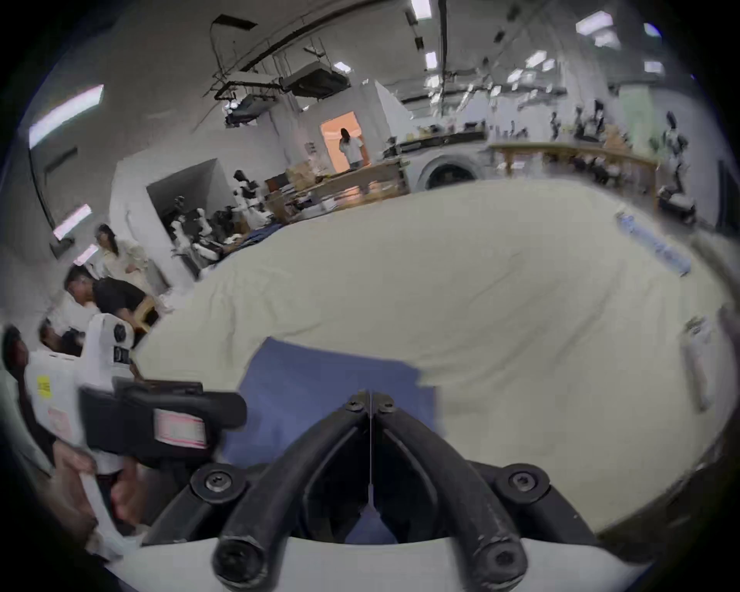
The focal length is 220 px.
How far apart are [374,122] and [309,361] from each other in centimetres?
654.7

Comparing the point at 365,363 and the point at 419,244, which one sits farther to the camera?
the point at 419,244

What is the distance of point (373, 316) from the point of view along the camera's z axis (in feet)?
1.037

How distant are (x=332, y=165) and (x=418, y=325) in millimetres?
6931

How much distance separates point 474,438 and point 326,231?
31.02 inches

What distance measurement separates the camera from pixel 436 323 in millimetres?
266

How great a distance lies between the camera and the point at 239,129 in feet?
12.704

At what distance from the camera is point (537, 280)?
25.6 cm

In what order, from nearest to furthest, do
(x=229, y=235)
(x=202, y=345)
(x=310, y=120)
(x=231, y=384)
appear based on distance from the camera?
(x=231, y=384) < (x=202, y=345) < (x=229, y=235) < (x=310, y=120)

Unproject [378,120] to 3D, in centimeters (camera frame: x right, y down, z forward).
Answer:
(22.4, -475.8, 467.8)

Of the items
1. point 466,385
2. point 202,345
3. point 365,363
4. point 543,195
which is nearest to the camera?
point 466,385

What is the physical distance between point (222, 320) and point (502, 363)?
58.4cm

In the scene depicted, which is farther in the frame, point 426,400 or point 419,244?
point 419,244

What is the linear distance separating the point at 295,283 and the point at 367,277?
0.192 metres

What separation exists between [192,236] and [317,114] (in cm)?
506.3

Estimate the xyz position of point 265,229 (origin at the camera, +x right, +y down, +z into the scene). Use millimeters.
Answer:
(-655, -418, 1234)

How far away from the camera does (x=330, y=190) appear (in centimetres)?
162.0

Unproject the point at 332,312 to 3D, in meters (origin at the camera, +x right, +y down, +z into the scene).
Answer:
(-0.063, 0.027, 0.357)

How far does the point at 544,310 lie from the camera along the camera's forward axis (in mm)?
215

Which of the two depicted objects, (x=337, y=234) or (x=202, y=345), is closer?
(x=202, y=345)

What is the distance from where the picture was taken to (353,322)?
31.9 cm

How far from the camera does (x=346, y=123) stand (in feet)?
16.324

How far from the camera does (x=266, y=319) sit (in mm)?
407
